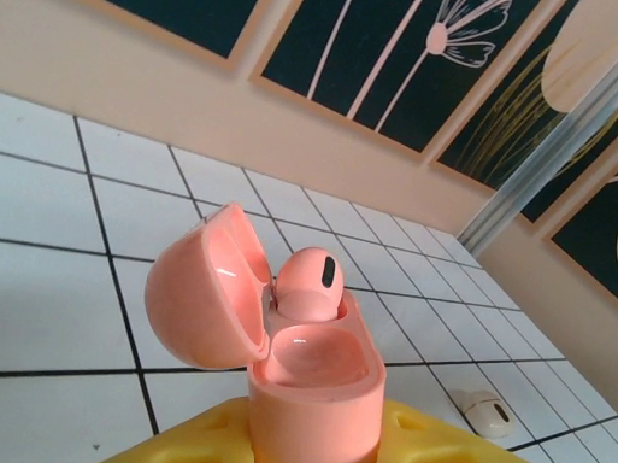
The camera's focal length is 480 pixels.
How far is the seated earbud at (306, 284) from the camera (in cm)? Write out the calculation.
True span ≈ 1.4 cm
Opposite edges: (276, 284), (342, 284)
Apparent span = 342 - 276 = 66 px
Distance = focal length × true span / apparent span = 480 × 1.4 / 66 = 10.2 cm
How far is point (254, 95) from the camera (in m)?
0.533
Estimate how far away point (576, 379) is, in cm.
69.3
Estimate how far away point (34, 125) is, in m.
0.408
